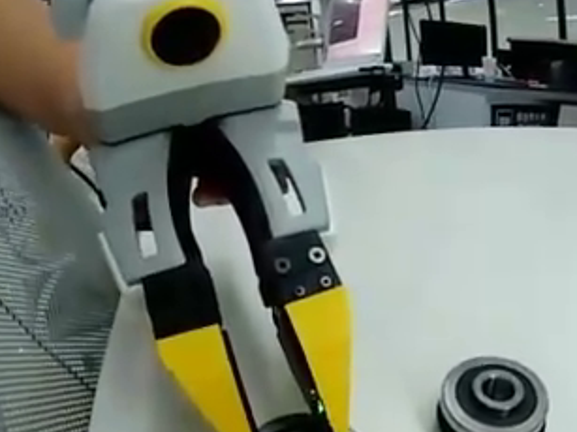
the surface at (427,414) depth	14 cm
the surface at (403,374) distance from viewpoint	16 cm
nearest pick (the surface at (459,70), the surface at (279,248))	the surface at (279,248)
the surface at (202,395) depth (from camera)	11 cm
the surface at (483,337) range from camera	18 cm
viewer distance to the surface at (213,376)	11 cm
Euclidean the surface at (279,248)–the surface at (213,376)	5 cm
